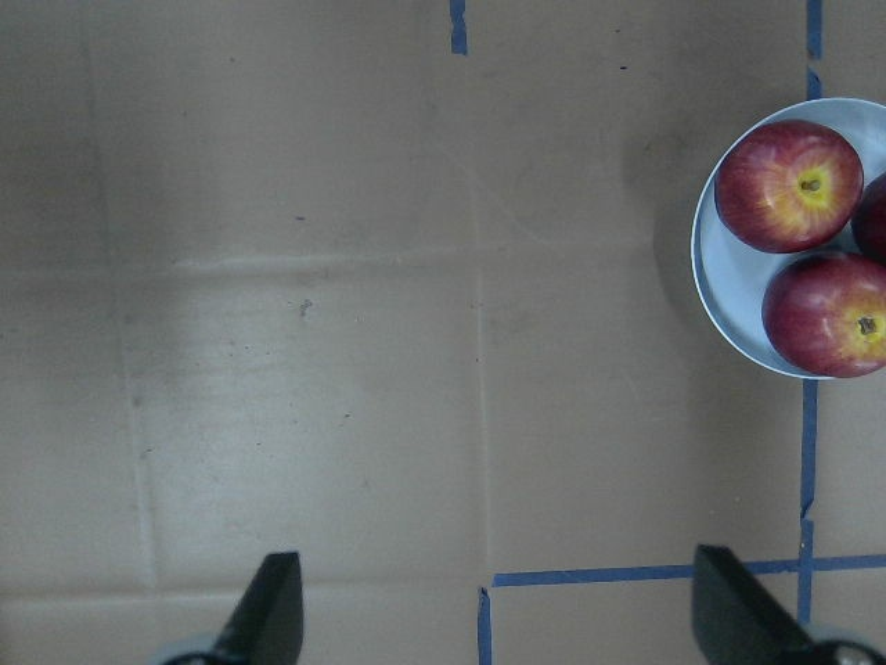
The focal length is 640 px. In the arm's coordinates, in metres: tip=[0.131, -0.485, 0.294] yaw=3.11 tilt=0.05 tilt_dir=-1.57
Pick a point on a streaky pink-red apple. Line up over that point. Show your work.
Streaky pink-red apple: pixel (789, 186)
Spot straight below the gripper: (467, 393)
Error right in the image ≈ 0.183 m
Error up in the image ≈ 0.126 m
Image right, in the arm's axes = (cos(yaw), sin(yaw)) = (cos(3.11), sin(3.11)) = (-1.000, 0.032)
Image up, in the arm's axes = (-sin(yaw), cos(yaw)) = (-0.032, -1.000)
Move = error right · image right + error up · image up = 0.183 · (-1.000, 0.032) + 0.126 · (-0.032, -1.000) = (-0.187, -0.120) m
New position = tip + move = (0.131, -0.485) + (-0.187, -0.120) = (-0.056, -0.605) m
Distance to move = √((-0.187)² + (-0.120)²) = 0.222 m
Already lined up (within 0.02 m)? 0.222 ≥ 0.02, so no
